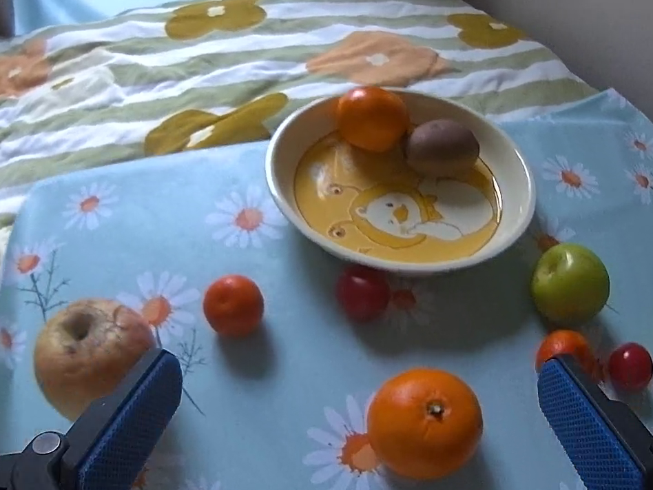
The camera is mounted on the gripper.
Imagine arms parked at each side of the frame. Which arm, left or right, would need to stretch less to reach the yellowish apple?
left
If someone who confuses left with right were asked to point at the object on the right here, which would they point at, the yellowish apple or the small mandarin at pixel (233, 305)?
the yellowish apple
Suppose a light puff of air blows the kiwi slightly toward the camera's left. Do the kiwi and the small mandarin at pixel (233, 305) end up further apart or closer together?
closer together
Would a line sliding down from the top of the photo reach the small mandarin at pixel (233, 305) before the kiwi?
no
